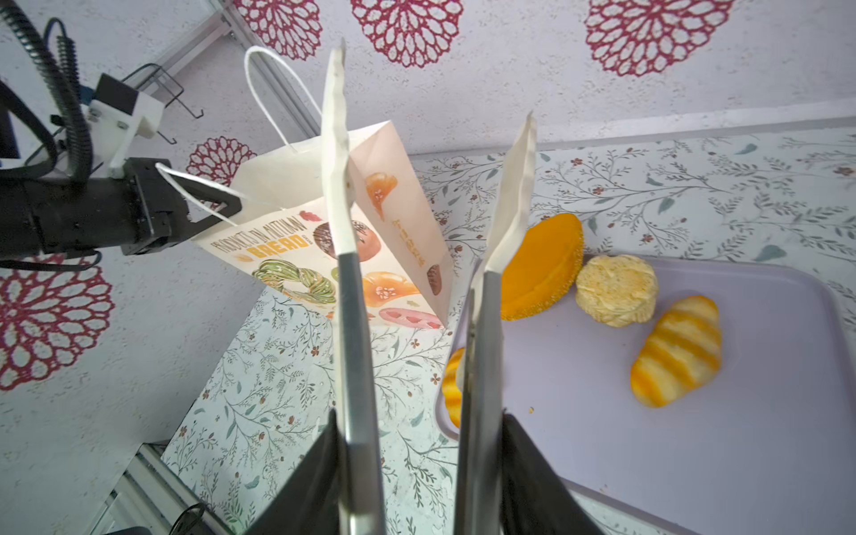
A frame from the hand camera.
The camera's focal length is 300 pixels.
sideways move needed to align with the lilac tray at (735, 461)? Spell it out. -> right twenty-nine centimetres
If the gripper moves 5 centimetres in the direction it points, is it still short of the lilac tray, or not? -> yes
